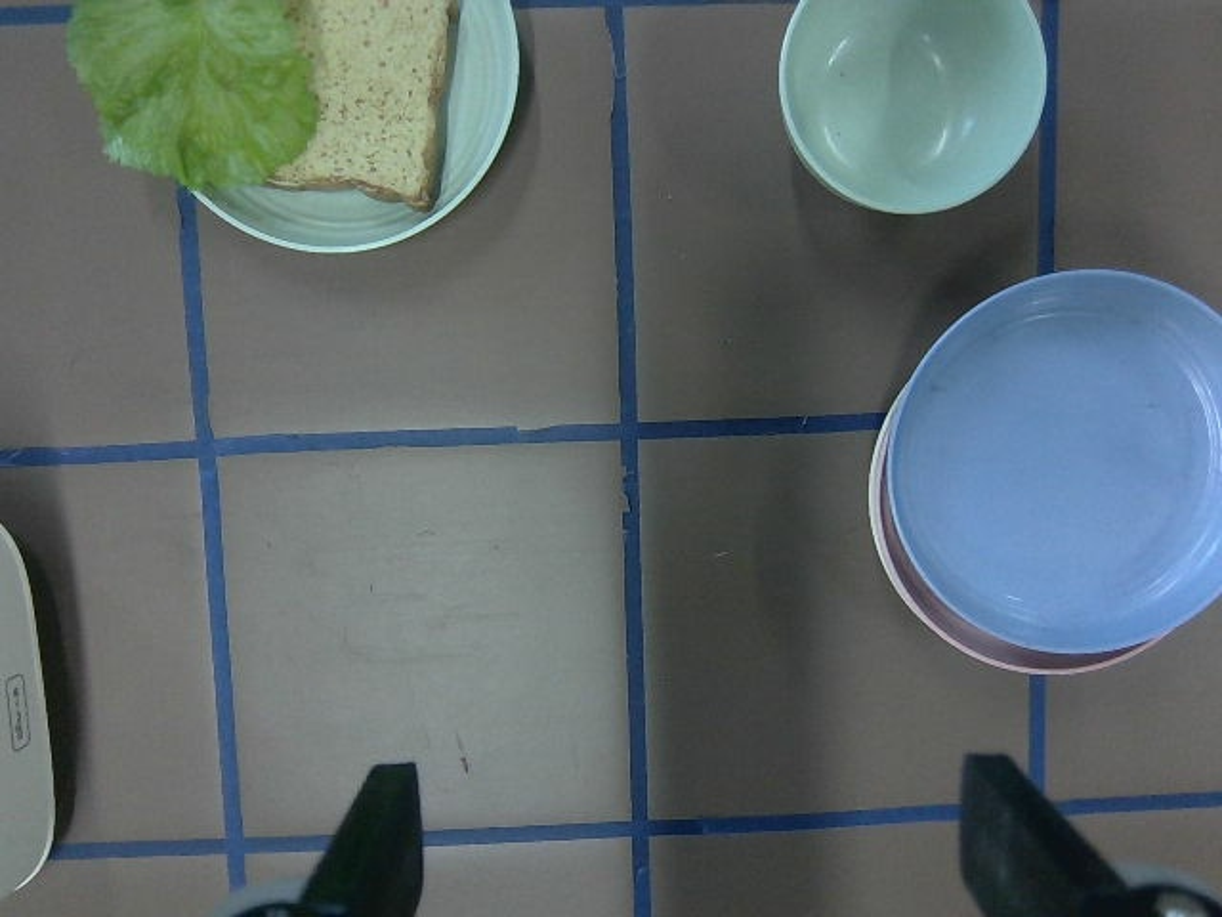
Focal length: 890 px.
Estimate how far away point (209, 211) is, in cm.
49.1
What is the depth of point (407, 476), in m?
0.51
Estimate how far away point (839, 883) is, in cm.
53.8
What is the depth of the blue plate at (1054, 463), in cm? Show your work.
Physical size: about 20.8 cm
Edge pixels: (1053, 274), (1053, 650)
Apparent size = 650 - 274 = 376 px
Distance from the camera = focal length * physical size / apparent size = 890 * 20.8 / 376 = 49.2 cm
